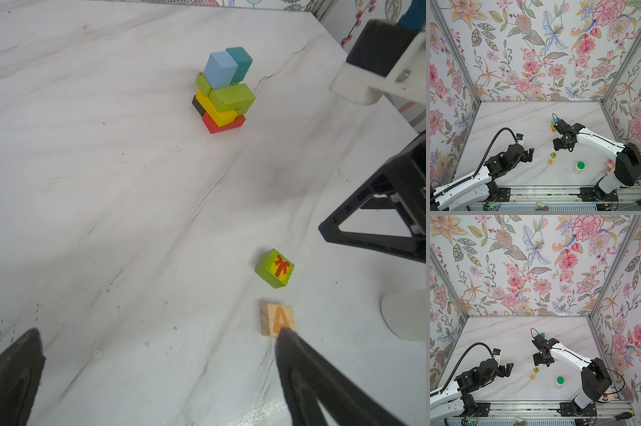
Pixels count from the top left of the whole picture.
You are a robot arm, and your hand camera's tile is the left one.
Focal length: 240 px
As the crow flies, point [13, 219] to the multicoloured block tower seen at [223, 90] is 0.305 m.
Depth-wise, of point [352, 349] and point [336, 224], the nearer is point [336, 224].
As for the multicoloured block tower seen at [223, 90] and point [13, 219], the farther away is the multicoloured block tower seen at [223, 90].
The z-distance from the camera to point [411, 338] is 0.334 m.
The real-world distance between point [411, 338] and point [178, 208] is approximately 0.300 m.
